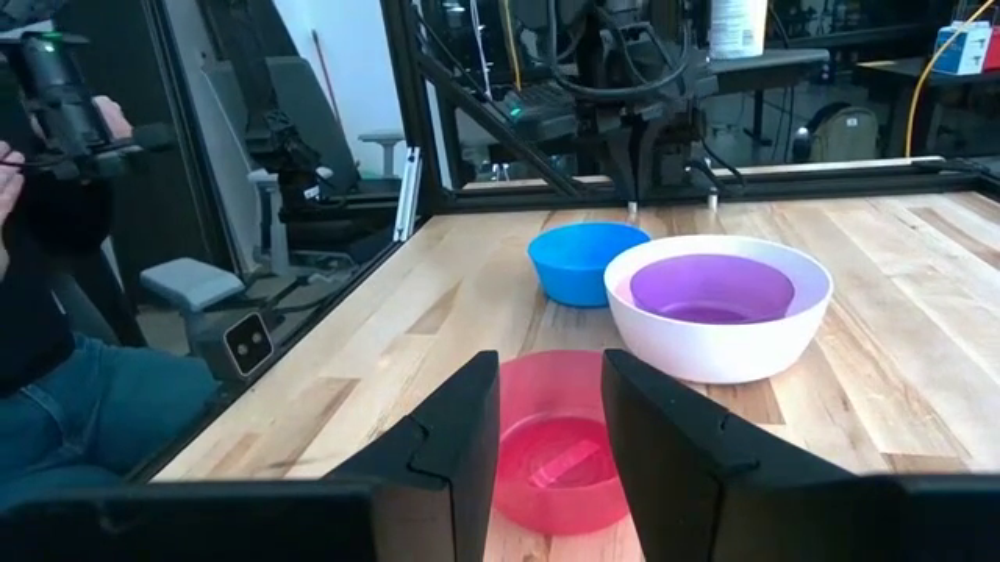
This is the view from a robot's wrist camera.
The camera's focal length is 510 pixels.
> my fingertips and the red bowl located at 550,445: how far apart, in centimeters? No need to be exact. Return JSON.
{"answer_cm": 23}
